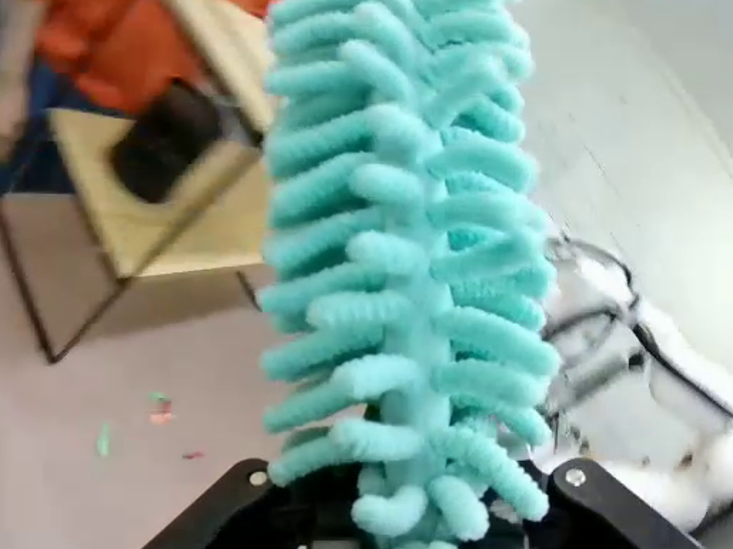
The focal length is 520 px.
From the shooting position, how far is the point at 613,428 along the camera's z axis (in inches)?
141.57

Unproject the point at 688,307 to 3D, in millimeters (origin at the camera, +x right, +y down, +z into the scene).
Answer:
(2428, 258, 3371)

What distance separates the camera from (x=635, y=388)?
3516mm

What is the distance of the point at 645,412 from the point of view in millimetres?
3488

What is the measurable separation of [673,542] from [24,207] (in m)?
0.666

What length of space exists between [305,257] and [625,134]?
13.176ft

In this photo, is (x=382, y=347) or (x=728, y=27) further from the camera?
(x=728, y=27)

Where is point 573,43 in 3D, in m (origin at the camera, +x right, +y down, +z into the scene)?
(1.626, -1.785, 3.518)

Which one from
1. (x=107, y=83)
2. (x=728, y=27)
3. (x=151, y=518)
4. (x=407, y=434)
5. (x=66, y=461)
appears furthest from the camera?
(x=728, y=27)

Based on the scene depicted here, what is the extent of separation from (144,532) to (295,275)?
1.530ft

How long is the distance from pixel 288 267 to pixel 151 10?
2.341ft

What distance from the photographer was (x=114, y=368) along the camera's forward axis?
1.727 ft

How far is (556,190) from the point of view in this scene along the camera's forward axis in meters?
3.713

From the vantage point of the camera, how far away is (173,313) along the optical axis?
0.663 m

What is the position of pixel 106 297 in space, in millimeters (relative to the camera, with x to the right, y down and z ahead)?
(-316, 29, 573)

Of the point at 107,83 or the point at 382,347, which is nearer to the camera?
the point at 382,347

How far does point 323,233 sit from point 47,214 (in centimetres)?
60.4

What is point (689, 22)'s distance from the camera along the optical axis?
2.690m

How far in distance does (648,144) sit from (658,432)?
7.225 ft

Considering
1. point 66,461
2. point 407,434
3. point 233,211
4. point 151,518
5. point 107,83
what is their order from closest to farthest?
point 407,434 < point 66,461 < point 151,518 < point 233,211 < point 107,83

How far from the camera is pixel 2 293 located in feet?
1.449

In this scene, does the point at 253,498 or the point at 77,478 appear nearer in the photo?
the point at 253,498

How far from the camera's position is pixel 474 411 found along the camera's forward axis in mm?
100
